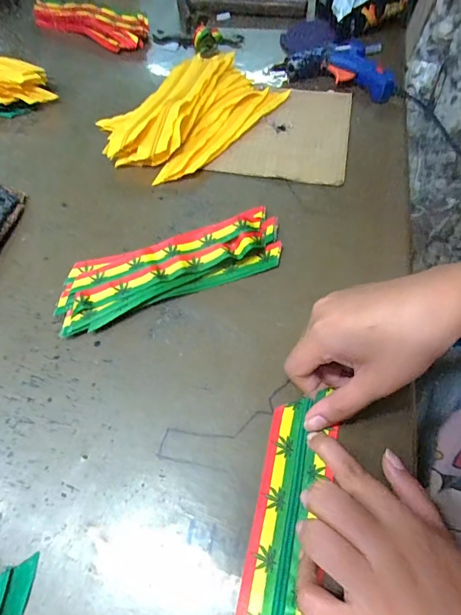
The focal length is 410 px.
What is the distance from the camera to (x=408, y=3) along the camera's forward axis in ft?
1.76

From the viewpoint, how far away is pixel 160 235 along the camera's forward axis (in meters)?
0.38

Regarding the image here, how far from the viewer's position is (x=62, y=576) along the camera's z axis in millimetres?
237

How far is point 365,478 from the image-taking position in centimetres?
23.8

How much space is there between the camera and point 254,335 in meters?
0.32

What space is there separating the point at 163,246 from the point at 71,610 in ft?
0.85

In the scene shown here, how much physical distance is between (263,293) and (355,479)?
16.0 centimetres

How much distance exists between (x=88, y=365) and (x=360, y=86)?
0.45m

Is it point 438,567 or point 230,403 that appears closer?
point 438,567

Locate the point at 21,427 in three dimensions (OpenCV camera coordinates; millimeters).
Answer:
(-147, 85, 286)

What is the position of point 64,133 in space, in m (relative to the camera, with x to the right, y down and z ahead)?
(-0.194, -0.203, 0.472)

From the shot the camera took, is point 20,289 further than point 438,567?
Yes

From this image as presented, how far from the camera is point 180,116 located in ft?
1.41

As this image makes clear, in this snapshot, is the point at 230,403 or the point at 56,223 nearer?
the point at 230,403

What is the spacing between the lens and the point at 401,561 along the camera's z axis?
0.648ft

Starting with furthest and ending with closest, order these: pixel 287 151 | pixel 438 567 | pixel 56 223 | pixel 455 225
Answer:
pixel 455 225 > pixel 287 151 > pixel 56 223 > pixel 438 567

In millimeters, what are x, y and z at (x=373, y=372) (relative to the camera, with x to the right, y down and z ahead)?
(87, 40, 248)

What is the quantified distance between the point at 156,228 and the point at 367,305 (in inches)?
8.62

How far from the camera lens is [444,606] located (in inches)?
7.30

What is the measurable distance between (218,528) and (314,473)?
7.0 centimetres

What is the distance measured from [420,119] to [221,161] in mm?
279

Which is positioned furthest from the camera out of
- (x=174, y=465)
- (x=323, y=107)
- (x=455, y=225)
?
(x=455, y=225)

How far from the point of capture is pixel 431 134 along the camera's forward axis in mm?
521
